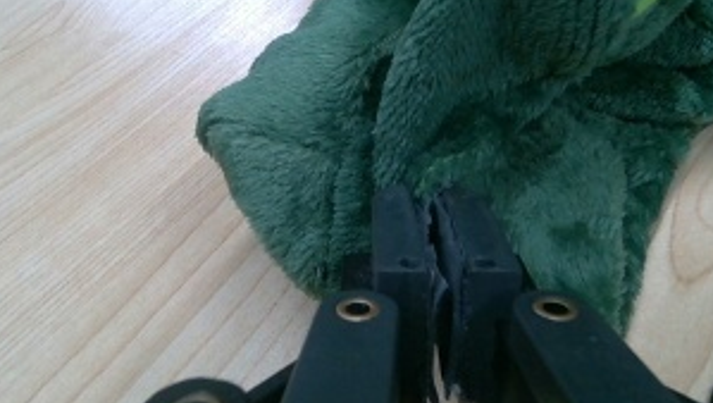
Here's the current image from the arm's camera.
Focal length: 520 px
**Question:** distance from camera to the spot at pixel (692, 373)?
Options: 29.3 cm | 19.0 cm | 45.2 cm | 12.3 cm
**Answer:** 12.3 cm

**Question:** In terms of depth, which comes first from the camera: the spot at pixel (351, 106) or the spot at pixel (165, 258)?
Options: the spot at pixel (165, 258) | the spot at pixel (351, 106)
**Answer:** the spot at pixel (351, 106)

**Question:** More than 40 cm between the camera and the spot at pixel (84, 199)?
Options: Yes | No
**Answer:** No

**Question:** Which sits in front relative to the camera, the spot at pixel (447, 13) or the spot at pixel (20, 191)?
Options: the spot at pixel (20, 191) | the spot at pixel (447, 13)
**Answer:** the spot at pixel (447, 13)

**Question:** What's the distance to the spot at pixel (184, 103) from the camera position?
Options: 96.6 cm | 20.0 cm | 44.0 cm
**Answer:** 20.0 cm

**Question:** Determine the distance from the spot at pixel (447, 13) to the spot at pixel (84, 199).
Options: 24.4 cm | 14.6 cm
**Answer:** 14.6 cm

**Question:** Say how far the spot at pixel (20, 191) is from the spot at pixel (351, 106).
Options: 2.6 cm | 4.6 cm | 8.1 cm | 14.4 cm
**Answer:** 14.4 cm

